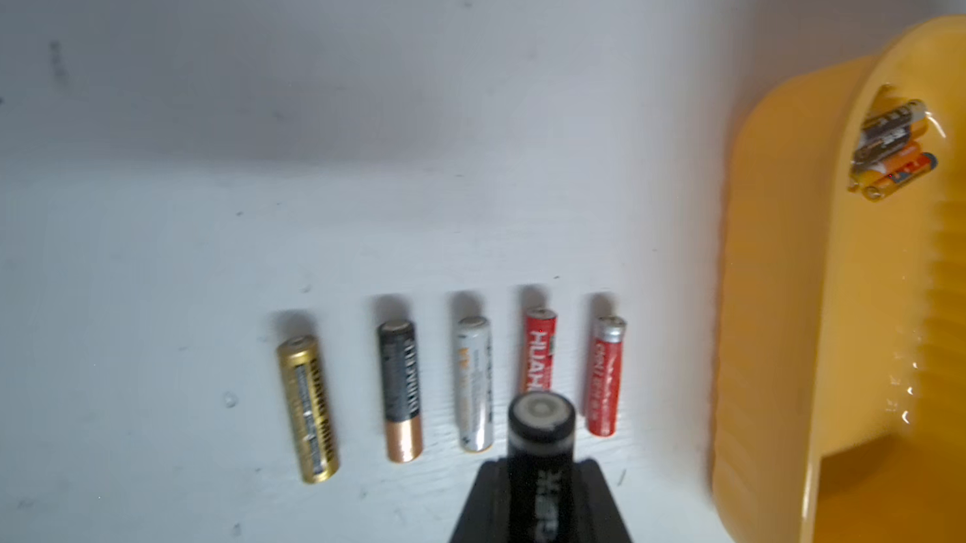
Gripper aimed at the red battery at (610,327), within 1 in? (Y/N)
=> N
State whether the yellow plastic box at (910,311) appears left or right of the gripper.
=> right
Can you tell me the distance from the gripper's fingers to the gold battery at (298,352)? Report lengths in inches.
=> 3.8 in
Checking: how far is the red battery at (610,327) from my camera right now? Report lengths in inches.
=> 7.1 in
